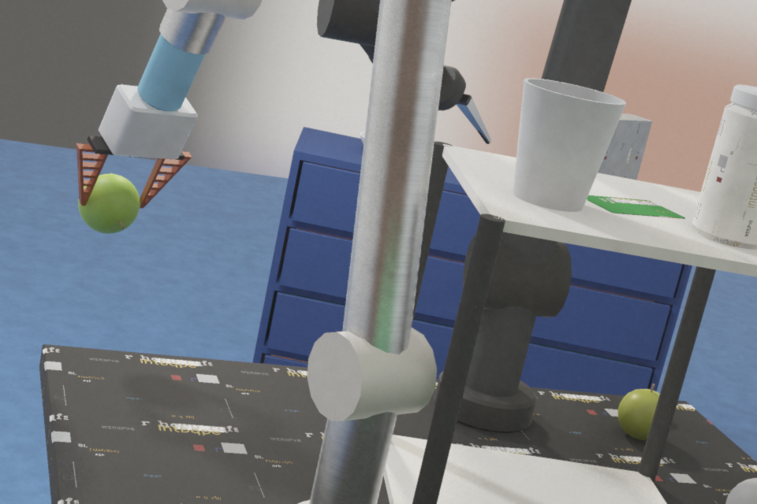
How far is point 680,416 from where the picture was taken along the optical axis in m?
1.63

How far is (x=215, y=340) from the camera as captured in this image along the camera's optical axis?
3.81 m

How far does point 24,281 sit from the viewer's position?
155.77 inches

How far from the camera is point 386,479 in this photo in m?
1.27

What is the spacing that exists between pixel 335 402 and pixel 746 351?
4050 millimetres

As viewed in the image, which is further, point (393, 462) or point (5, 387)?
point (5, 387)

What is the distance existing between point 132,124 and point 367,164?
37.9 cm

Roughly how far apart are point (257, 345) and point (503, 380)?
5.058 ft

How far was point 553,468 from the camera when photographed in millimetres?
1367

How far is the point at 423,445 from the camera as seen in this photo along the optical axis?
1356mm

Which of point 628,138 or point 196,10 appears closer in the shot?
point 196,10

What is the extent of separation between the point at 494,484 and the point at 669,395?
0.22 meters

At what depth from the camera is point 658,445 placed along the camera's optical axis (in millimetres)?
1388

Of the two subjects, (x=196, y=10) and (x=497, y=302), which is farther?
(x=497, y=302)

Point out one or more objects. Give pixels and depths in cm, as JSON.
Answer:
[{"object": "cup", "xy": [562, 142], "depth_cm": 107.2}]

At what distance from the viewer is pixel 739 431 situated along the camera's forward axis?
4.00 meters

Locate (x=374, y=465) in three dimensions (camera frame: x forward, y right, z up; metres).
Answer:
(1.060, -0.003, -0.173)

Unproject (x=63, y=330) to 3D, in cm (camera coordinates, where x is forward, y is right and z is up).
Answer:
(364.5, -87.8, -21.9)
